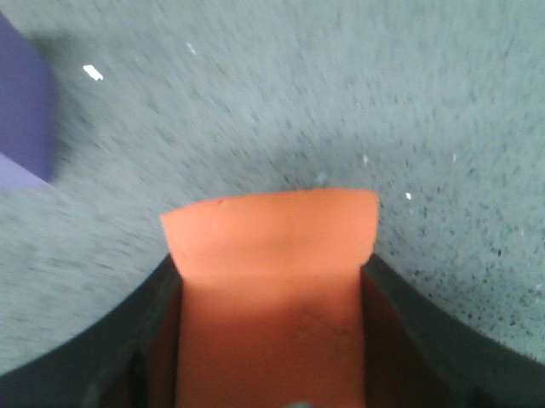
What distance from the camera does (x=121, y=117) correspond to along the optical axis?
210 mm

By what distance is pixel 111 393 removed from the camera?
0.061 meters

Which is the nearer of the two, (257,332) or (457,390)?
(457,390)

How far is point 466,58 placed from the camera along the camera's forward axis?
230 mm

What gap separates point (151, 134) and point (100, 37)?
0.202ft

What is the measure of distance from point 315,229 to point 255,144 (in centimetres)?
11.2

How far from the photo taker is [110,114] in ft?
0.690

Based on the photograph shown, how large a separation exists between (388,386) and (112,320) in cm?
5.7

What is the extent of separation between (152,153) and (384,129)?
119 millimetres

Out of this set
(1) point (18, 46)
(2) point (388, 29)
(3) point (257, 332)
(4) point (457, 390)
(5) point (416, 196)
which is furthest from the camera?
(2) point (388, 29)

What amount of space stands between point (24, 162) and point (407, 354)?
0.166 m

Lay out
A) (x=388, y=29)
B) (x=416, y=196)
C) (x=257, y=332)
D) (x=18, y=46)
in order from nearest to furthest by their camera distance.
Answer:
(x=257, y=332) < (x=18, y=46) < (x=416, y=196) < (x=388, y=29)

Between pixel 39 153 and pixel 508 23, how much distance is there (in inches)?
10.05

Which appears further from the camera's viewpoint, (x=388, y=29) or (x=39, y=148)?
(x=388, y=29)

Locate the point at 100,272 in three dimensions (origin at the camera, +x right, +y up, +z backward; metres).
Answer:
(-0.078, -0.040, -0.190)

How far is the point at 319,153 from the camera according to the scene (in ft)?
0.693

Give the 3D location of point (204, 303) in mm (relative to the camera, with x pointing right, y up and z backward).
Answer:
(-17, -29, -102)

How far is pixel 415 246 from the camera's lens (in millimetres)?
200

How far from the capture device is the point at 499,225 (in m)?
0.205

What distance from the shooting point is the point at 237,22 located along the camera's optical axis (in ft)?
0.751

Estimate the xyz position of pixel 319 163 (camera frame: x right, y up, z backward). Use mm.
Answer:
(23, 11, -210)

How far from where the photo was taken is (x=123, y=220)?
197 mm

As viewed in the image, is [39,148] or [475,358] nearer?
[475,358]
